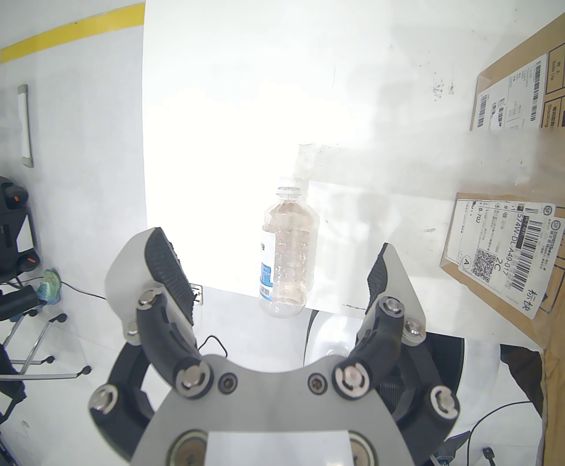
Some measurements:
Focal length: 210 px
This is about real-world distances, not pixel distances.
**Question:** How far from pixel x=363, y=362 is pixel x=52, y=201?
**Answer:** 1755 mm.

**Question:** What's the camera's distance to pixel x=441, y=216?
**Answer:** 258 mm.

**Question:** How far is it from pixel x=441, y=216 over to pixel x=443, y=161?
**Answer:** 67 mm.

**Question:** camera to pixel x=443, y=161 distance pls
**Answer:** 244 mm.

